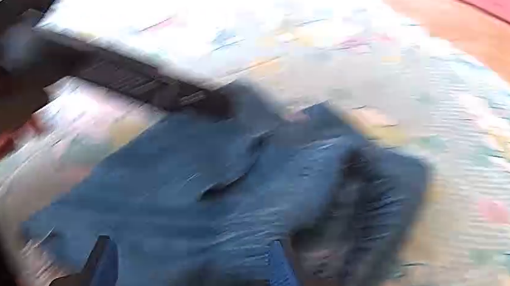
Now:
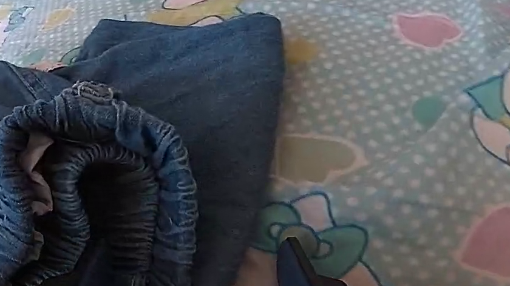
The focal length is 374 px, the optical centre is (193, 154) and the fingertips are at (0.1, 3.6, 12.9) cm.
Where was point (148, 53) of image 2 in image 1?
[348, 148]
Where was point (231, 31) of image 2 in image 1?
[398, 161]
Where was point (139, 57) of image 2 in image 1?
[342, 148]
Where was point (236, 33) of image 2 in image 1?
[401, 163]
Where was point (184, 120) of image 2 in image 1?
[350, 205]
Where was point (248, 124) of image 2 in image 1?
[386, 226]
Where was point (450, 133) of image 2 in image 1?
[487, 271]
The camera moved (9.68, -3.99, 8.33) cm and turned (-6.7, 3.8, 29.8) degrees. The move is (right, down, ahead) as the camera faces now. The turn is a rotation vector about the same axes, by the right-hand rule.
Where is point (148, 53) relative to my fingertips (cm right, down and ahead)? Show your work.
Match in image 1: (348, 148)
Lens distortion: too large to triangulate
Depth by eye ≈ 16.2 cm
Right of the camera = (x - centre x) * depth / focal length = (148 - 193) * 16.2 / 374 = -1.9 cm
Down from the camera = (y - centre y) * depth / focal length = (53 - 154) * 16.2 / 374 = -4.4 cm
Offset = (right, down, depth) - fingertips = (-1.9, -4.4, 16.2) - (0.1, 3.6, 12.9) = (-2.0, -8.0, 3.3) cm
Is that point where the fingertips would close? no
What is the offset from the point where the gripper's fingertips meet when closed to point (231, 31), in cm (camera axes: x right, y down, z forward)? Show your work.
Match in image 1: (398, 161)
Lens distortion: too large to triangulate
Depth by eye ≈ 15.3 cm
Right of the camera ≈ 1.6 cm
Down from the camera ≈ -5.2 cm
Offset = (right, down, depth) - fingertips = (1.6, -5.2, 15.3) - (0.1, 3.6, 12.9) = (1.5, -8.8, 2.4) cm
Is that point where the fingertips would close? no
